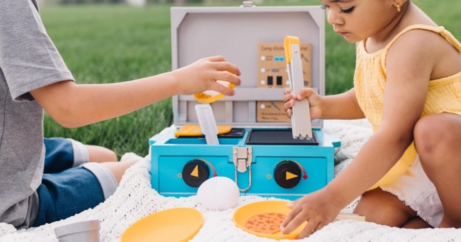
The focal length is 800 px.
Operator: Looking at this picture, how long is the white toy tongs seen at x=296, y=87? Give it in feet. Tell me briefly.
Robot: Around 0.5 ft, longest side.
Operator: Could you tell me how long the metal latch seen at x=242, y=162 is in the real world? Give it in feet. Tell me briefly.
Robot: close to 0.2 ft
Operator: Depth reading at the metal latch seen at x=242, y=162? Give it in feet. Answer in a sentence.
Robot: The metal latch seen at x=242, y=162 sits about 4.2 ft away.
